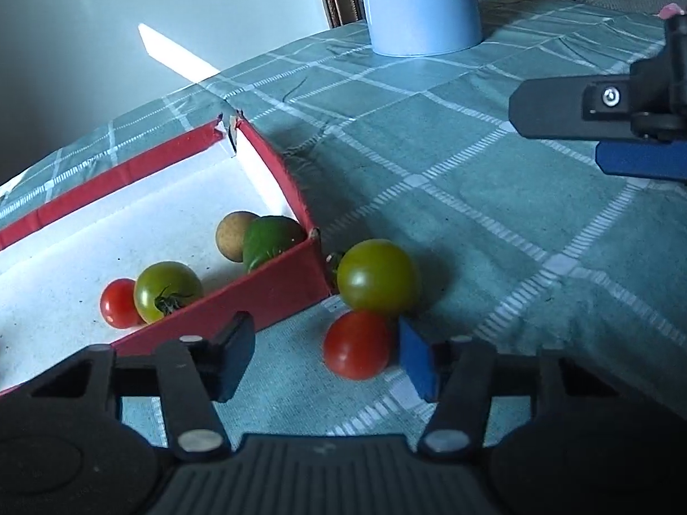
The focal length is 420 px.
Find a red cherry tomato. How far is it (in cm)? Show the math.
Location: (359, 340)
Endpoints: (348, 378), (368, 311)
Span in pixels = √((368 − 348)² + (378 − 311)²) = 70 px
Real span ≈ 2.6 cm
Distance from the camera = focal length × real span ÷ span in pixels = 420 × 2.6 ÷ 70 = 15.6 cm
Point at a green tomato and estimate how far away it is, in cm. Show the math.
Location: (379, 277)
Endpoints: (337, 268), (421, 284)
Span in pixels = √((421 − 337)² + (284 − 268)²) = 86 px
Real span ≈ 3.4 cm
Distance from the camera = focal length × real span ÷ span in pixels = 420 × 3.4 ÷ 86 = 16.6 cm
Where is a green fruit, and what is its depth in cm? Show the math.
Location: (272, 234)
Endpoints: (243, 251), (295, 220)
Span in pixels = √((295 − 243)² + (251 − 220)²) = 61 px
Real span ≈ 2.8 cm
Distance from the camera = focal length × real span ÷ span in pixels = 420 × 2.8 ÷ 61 = 19.3 cm
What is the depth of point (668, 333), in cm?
11.9
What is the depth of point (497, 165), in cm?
24.4
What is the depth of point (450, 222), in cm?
21.0
